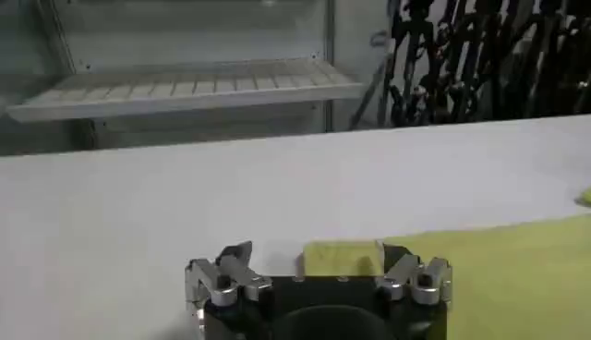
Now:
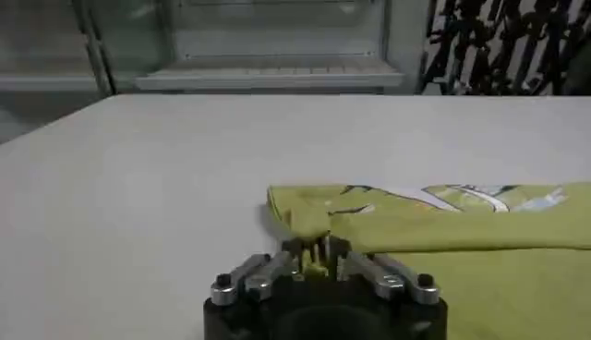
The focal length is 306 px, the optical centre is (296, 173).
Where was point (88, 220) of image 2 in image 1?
out of view
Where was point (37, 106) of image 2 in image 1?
out of view
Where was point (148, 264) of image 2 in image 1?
out of view
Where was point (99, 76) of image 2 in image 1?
out of view
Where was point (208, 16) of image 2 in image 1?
[110, 16]
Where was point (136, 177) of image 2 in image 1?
out of view
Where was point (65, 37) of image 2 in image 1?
out of view
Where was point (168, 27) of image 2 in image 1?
[53, 30]
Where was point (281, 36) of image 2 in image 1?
[209, 40]
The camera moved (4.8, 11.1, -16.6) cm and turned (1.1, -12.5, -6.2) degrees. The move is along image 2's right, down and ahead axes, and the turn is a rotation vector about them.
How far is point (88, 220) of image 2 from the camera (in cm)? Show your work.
Match in image 1: out of view, so can't triangulate
Estimated depth ≈ 25.9 cm
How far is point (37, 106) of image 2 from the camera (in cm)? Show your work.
Match in image 1: out of view, so can't triangulate
Estimated depth ≈ 106.2 cm
